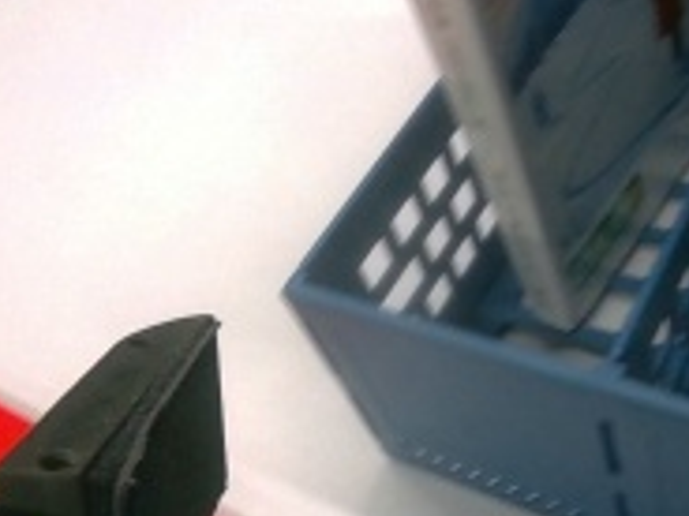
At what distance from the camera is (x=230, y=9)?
0.500m

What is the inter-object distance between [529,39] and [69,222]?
279 mm

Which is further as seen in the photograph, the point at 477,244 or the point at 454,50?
the point at 477,244

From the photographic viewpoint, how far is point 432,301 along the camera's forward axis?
0.298 m

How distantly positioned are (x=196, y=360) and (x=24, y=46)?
1.747 feet

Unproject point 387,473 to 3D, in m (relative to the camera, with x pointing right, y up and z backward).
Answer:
(0.014, -0.070, -0.261)

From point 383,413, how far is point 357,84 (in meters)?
0.218

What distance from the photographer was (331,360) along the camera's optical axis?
0.734 feet

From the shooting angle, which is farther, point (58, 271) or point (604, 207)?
point (58, 271)

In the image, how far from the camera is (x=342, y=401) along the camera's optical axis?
11.27 inches

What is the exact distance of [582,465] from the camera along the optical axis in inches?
7.41

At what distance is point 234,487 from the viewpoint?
279 mm

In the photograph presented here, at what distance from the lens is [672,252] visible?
17.1 cm

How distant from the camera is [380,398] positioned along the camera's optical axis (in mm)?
227

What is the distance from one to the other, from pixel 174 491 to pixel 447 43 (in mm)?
146

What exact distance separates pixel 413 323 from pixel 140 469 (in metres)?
0.116

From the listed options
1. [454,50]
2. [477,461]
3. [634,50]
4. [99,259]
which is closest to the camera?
[454,50]

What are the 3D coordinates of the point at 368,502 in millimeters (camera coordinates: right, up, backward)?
(8, -79, -256)

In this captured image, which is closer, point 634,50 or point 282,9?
point 634,50

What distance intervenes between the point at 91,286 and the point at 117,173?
7.6 cm

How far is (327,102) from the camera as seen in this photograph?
1.334 ft

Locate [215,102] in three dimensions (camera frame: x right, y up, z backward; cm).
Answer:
(-6.6, 8.1, -44.0)

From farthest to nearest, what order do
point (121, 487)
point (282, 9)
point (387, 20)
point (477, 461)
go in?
point (282, 9) > point (387, 20) > point (477, 461) > point (121, 487)
